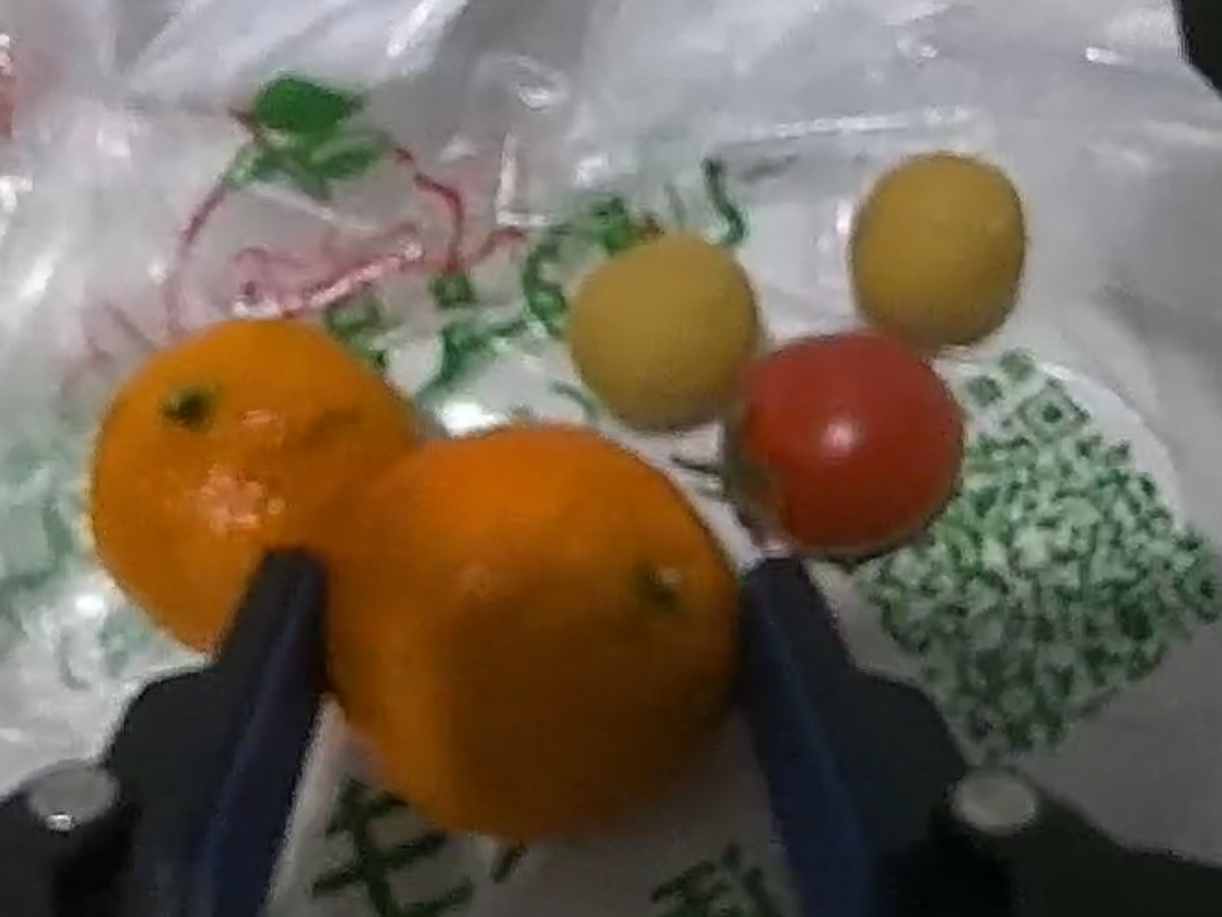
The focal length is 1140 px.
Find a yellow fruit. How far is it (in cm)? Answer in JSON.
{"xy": [660, 330], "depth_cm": 14.8}
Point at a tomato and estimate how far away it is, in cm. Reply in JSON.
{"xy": [845, 438], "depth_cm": 12.7}
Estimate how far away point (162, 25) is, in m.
0.164
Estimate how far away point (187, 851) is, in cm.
7.2
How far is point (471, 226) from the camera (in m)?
0.171
